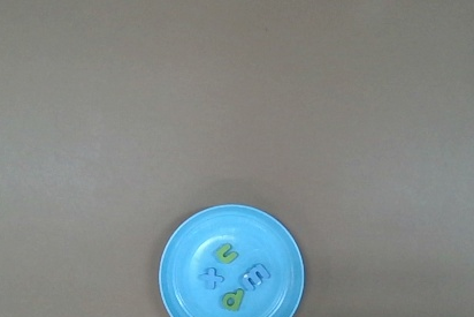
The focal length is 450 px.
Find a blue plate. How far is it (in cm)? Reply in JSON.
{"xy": [232, 262], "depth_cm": 63.2}
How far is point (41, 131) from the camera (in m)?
0.626
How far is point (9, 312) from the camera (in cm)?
63.1
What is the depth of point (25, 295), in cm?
63.1
